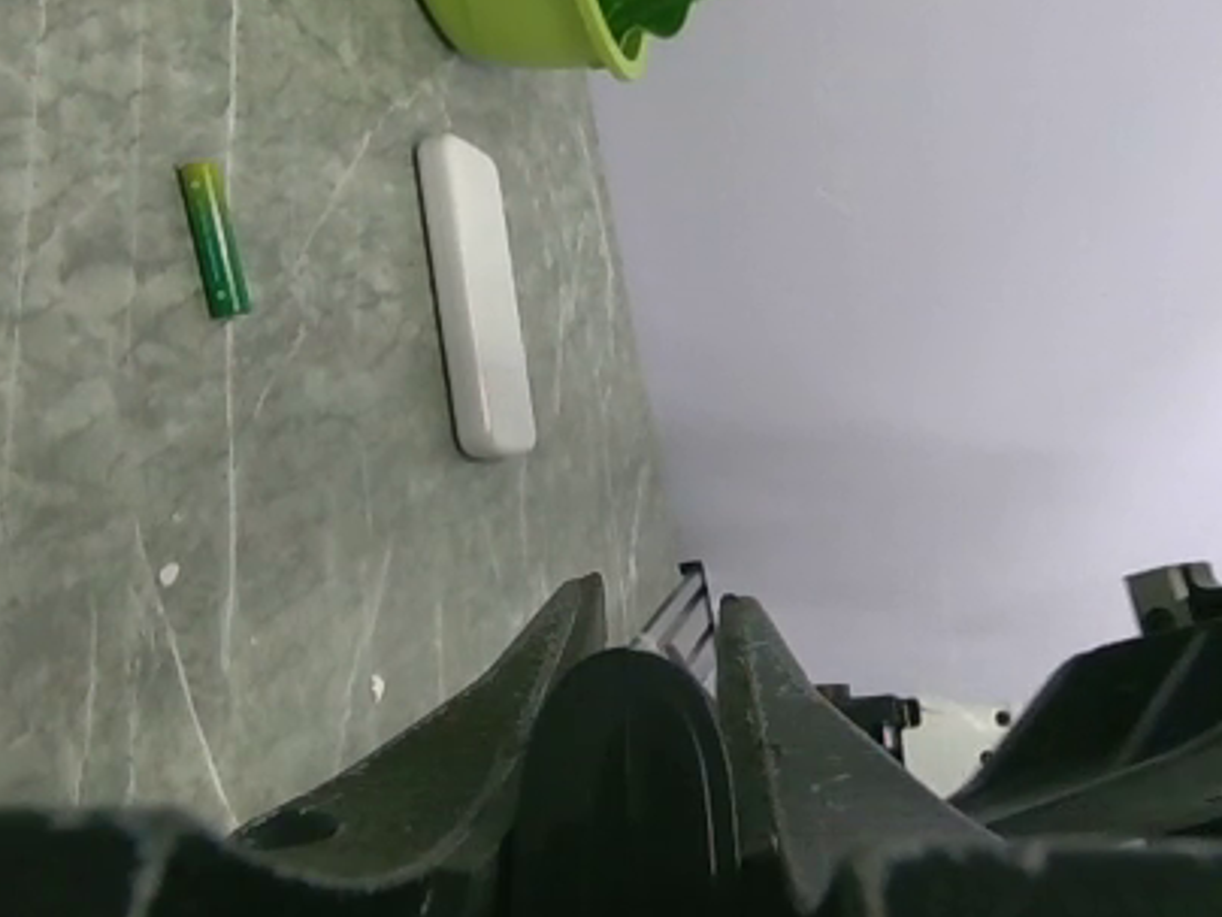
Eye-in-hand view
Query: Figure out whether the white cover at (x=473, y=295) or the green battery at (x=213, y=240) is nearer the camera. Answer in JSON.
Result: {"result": "green battery"}
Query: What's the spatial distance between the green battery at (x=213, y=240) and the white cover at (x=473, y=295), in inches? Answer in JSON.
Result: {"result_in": 6.3}
